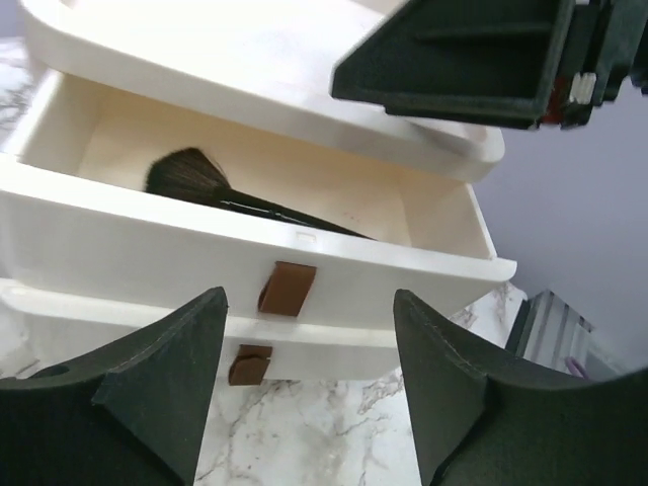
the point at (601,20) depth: 12.7cm
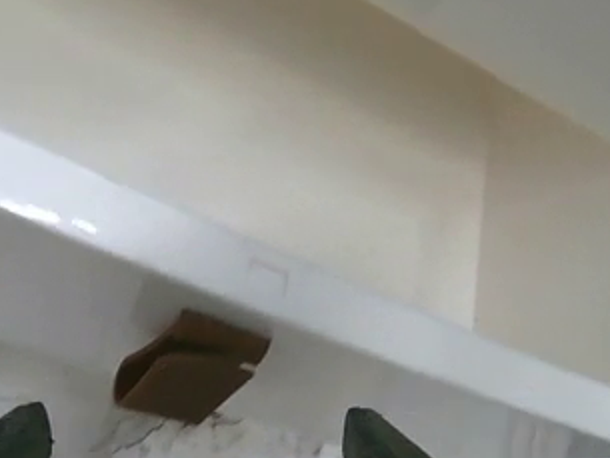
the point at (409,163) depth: 27.7cm
